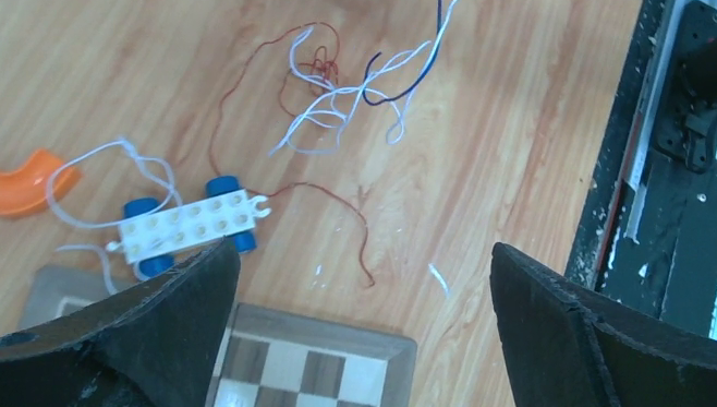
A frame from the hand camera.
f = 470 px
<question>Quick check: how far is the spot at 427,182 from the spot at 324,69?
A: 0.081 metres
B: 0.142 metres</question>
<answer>B: 0.142 metres</answer>
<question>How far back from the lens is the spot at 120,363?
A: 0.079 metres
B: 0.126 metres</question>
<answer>A: 0.079 metres</answer>
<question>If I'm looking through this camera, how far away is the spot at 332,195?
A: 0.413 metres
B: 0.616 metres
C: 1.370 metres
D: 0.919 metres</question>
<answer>A: 0.413 metres</answer>
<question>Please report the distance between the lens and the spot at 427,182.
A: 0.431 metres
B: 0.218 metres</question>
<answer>A: 0.431 metres</answer>
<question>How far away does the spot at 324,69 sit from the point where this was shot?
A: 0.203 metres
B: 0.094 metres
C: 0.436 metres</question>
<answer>C: 0.436 metres</answer>
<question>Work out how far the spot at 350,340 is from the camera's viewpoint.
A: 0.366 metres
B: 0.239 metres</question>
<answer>A: 0.366 metres</answer>
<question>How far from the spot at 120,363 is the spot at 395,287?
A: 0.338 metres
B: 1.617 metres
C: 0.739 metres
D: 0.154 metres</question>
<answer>A: 0.338 metres</answer>
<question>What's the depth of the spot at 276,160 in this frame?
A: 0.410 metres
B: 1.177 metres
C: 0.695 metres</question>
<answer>A: 0.410 metres</answer>
